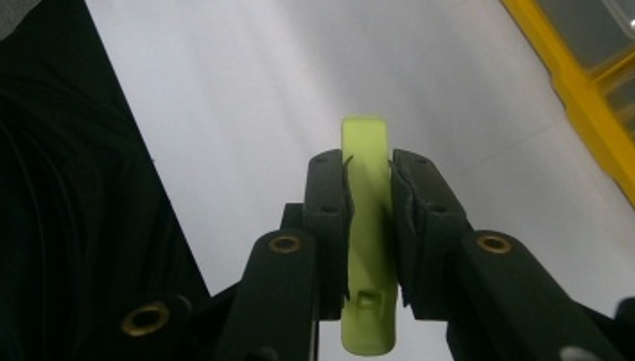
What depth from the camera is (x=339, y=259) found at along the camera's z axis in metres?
0.078

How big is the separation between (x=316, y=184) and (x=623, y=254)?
0.280 m

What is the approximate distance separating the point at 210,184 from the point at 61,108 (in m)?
0.196

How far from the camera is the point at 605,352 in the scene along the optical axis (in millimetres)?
47

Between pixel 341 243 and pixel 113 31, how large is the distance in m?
0.354

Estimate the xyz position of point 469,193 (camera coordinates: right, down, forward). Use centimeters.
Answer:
(11.3, 0.9, 28.4)

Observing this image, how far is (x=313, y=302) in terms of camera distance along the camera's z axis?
60mm

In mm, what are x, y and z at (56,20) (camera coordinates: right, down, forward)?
(-271, -167, 415)

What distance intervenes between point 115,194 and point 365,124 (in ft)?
1.091

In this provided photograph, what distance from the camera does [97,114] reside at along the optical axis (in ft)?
1.276

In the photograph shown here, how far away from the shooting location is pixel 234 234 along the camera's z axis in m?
0.306

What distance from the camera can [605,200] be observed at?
0.269 metres

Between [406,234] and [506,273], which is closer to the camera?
[506,273]

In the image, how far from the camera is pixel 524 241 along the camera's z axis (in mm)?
274

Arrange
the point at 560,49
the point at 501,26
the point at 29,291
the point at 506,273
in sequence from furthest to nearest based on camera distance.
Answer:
1. the point at 29,291
2. the point at 501,26
3. the point at 560,49
4. the point at 506,273

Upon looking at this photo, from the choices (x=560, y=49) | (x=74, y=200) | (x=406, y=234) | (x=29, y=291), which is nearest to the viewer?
(x=406, y=234)

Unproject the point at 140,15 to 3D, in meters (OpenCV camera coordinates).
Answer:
(-0.154, -0.144, 0.344)

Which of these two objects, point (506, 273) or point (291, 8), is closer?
point (506, 273)

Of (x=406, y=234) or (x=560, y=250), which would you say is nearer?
(x=406, y=234)

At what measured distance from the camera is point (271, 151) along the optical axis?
1.021ft

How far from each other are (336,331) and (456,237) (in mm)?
229

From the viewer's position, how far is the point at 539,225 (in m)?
0.274

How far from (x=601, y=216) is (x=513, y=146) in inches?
3.06
